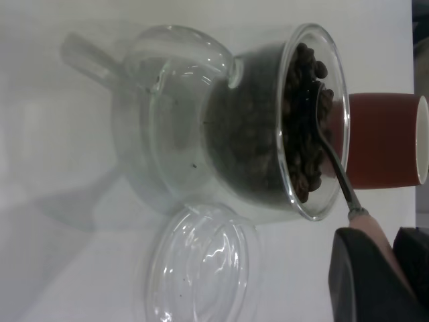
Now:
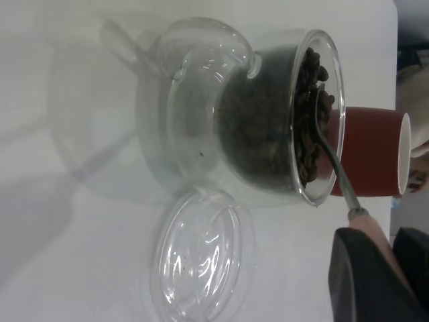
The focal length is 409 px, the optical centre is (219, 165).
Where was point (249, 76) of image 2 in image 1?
[230, 86]
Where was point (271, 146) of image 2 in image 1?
[261, 161]
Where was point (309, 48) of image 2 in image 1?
[300, 44]
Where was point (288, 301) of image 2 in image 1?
[306, 305]
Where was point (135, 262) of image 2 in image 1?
[126, 294]
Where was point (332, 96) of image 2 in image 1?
[332, 94]
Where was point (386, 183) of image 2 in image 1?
[404, 173]
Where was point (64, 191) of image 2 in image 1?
[31, 232]
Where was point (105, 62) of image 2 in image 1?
[70, 81]
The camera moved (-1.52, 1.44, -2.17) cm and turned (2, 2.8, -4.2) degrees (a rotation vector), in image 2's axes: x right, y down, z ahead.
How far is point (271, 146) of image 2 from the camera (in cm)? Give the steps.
Match in image 1: (261, 161)
Lens distortion: small
With the camera's turn undone = (261, 161) rotated by (-2, -2.8, 4.2) degrees = (241, 178)
Parallax in y = 178 - 146 = 32 px
Pixels from centre = 178 - 165 = 13 px
Depth = (focal length × move down - pixels from centre × move ahead) / parallax = (409 × 1.44 - 13 × (-2.17)) / 32 = (588.96 - (-28.21)) / 32 = 617.17 / 32 = 19.3 cm
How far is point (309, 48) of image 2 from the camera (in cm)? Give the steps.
Match in image 1: (300, 44)
Lens distortion: small
With the camera's turn undone = (300, 44) rotated by (-2, -2.8, 4.2) degrees = (287, 66)
Parallax in x = 287 - 309 = -22 px
Pixels from centre = 287 - 219 = 68 px
Depth = (focal length × move right - pixels from centre × move ahead) / parallax = (409 × (-1.52) - 68 × (-2.17)) / (-22) = (-621.68 - (-147.56)) / (-22) = -474.12 / (-22) = 21.6 cm
